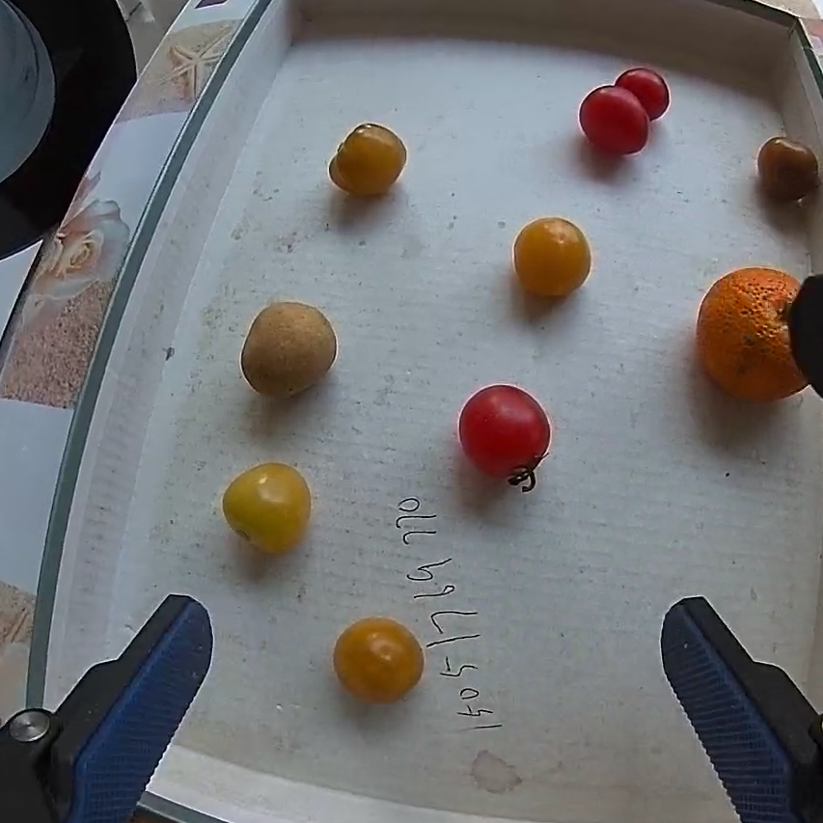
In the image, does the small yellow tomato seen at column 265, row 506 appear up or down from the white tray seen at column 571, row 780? up
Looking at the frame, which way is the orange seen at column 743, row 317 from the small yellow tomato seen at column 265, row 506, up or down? up
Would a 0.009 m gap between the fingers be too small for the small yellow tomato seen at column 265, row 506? Yes
